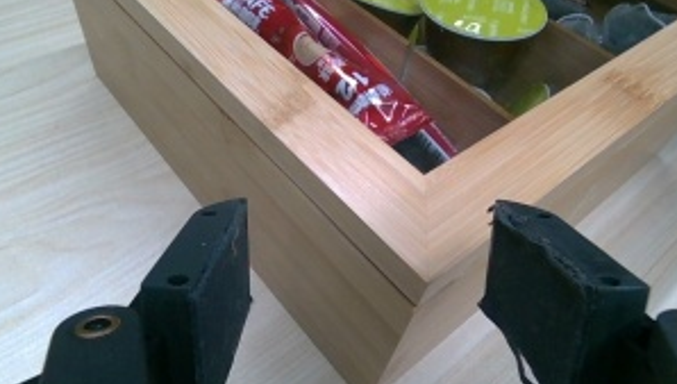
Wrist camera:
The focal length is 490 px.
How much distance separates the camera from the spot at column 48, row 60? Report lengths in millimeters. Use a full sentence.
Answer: Measured from the camera, the spot at column 48, row 60 is 283 millimeters away.
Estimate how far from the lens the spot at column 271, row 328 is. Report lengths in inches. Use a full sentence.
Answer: The distance between the lens and the spot at column 271, row 328 is 7.5 inches.
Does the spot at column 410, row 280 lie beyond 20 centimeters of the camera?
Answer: No.
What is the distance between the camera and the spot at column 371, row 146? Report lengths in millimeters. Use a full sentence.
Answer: Seen from the camera, the spot at column 371, row 146 lies at a depth of 138 millimeters.
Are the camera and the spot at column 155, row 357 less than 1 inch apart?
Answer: No.
